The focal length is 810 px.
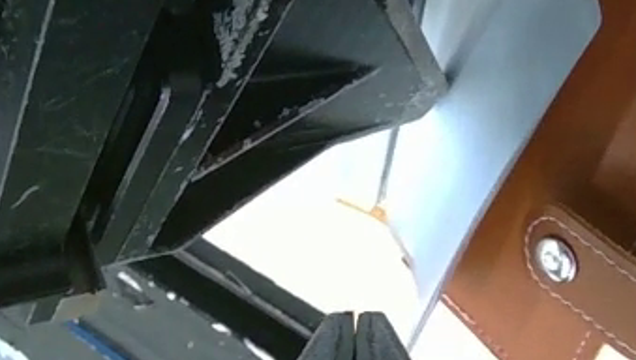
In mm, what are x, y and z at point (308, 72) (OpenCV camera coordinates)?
(-1, -17, 133)

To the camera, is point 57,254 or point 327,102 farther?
point 327,102

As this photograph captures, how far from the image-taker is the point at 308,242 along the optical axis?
0.832ft

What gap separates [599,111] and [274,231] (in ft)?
0.448

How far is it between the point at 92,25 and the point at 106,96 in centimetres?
1.2

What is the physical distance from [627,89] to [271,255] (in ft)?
0.502

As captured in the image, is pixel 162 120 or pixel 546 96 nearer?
pixel 162 120

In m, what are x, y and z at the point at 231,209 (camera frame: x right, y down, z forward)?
(-0.015, 0.005, 0.145)

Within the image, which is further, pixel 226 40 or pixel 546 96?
pixel 546 96

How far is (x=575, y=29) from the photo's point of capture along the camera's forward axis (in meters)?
0.137

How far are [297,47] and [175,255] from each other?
0.658 ft

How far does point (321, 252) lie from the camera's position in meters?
0.252

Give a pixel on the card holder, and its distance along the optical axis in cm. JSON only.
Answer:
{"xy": [635, 113], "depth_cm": 13.8}

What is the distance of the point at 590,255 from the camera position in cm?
14.5

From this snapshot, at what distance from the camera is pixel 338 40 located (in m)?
0.127

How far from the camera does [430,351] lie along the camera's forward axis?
0.248 meters

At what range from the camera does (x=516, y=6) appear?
5.92 inches

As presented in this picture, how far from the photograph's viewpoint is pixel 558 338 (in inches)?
6.60
